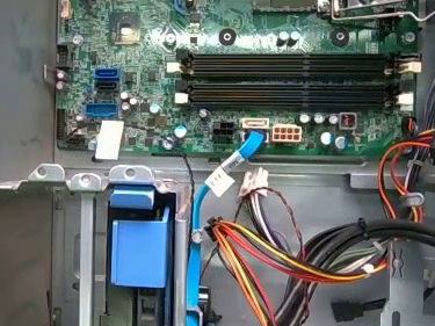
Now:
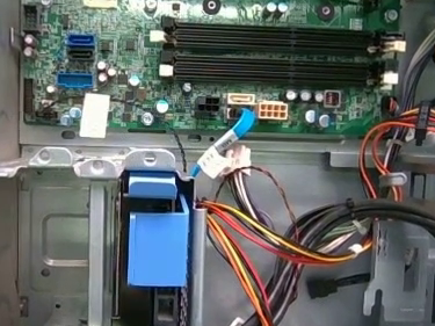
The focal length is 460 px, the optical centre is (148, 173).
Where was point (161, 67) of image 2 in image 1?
[176, 95]
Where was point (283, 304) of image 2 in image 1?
[293, 321]
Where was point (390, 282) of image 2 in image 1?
[408, 304]
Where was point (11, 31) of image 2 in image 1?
[44, 68]
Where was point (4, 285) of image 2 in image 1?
[33, 294]
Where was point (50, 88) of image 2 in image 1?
[79, 117]
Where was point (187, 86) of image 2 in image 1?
[202, 112]
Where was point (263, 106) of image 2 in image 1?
[277, 129]
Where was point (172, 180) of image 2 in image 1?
[150, 192]
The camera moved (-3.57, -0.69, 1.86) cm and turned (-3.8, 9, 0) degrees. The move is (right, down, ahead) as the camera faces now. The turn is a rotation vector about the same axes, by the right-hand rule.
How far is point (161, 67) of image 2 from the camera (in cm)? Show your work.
In image 1: (176, 95)
Lens distortion: small
Corrected for the turn = (176, 95) rotated by (3.8, -9, 0) degrees = (103, 63)
Parallax in x = 103 − 161 = -58 px
Pixels from centre = 103 − 148 = -45 px
Depth = (focal length × move right − pixels from centre × move ahead) / parallax = (460 × (-3.57) − (-45) × 1.86) / (-58) = (-1642.2 − (-83.7)) / (-58) = -1558.5 / (-58) = 26.9 cm
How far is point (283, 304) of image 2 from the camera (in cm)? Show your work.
In image 1: (293, 321)
Lens distortion: small
Corrected for the turn = (293, 321) rotated by (3.8, -9, 0) degrees = (215, 283)
Parallax in x = 215 − 283 = -68 px
Pixels from centre = 215 − 148 = 67 px
Depth = (focal length × move right − pixels from centre × move ahead) / parallax = (460 × (-3.57) − 67 × 1.86) / (-68) = (-1642.2 − 124.62) / (-68) = -1766.82 / (-68) = 26.0 cm
